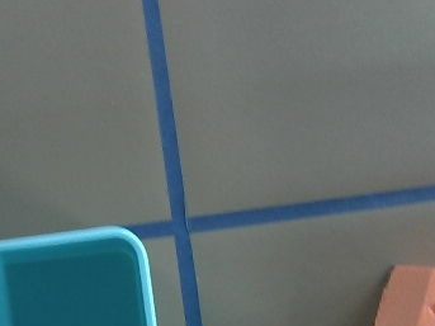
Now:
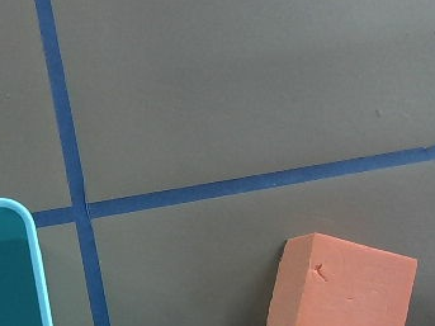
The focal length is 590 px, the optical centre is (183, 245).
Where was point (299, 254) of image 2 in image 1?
[412, 287]
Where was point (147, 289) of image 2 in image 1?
[245, 311]
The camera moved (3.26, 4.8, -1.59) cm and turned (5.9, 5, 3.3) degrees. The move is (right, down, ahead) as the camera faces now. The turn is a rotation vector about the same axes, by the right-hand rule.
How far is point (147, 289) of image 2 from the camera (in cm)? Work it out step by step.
In image 1: (245, 311)
Lens distortion: small
Without the rotation = (245, 311) rotated by (-5.9, -5, -3.3) degrees = (199, 371)
Parallax in y = 371 - 289 = 82 px
Pixels from centre = 371 - 245 = 126 px
Depth = (focal length * move down - pixels from centre * move ahead) / parallax = (590 * 4.8 - 126 * (-1.59)) / 82 = (2832 - (-200.34)) / 82 = 3032.34 / 82 = 37.0 cm
